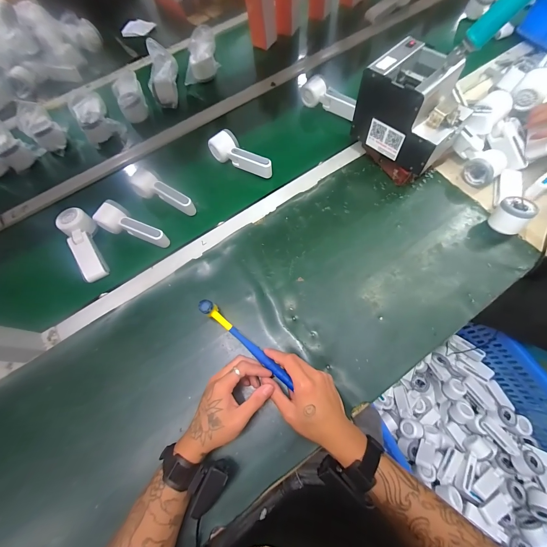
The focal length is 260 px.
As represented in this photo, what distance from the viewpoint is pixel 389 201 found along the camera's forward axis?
0.565 m

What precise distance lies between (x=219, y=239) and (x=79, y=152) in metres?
0.493

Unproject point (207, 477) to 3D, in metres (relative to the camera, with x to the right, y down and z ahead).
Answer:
(-0.091, 0.281, 0.362)

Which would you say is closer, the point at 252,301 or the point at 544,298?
the point at 252,301

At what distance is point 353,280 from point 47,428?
59.2 cm

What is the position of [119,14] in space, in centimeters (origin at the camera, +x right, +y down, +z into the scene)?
(-48.1, -81.1, 82.5)

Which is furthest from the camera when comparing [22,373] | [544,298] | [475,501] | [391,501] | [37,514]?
[475,501]

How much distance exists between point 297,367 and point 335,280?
192mm

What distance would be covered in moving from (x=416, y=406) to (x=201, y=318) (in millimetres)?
820

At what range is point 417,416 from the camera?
0.888m

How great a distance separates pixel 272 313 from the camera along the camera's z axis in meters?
0.487

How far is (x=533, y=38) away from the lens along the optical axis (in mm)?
691

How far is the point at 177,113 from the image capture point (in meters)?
0.772

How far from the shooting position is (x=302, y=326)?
476mm

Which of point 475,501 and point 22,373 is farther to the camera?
point 475,501

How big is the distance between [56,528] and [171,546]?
0.634 feet

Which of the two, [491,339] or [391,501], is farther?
[491,339]

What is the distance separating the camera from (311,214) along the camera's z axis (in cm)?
56.0

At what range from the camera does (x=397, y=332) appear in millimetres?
464

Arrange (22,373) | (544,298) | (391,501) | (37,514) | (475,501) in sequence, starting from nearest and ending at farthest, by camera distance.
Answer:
(391,501)
(37,514)
(22,373)
(544,298)
(475,501)

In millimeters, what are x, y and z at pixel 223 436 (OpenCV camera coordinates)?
(-69, 227, 367)

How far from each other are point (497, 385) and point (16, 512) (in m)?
1.209

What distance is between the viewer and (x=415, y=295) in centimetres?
48.2
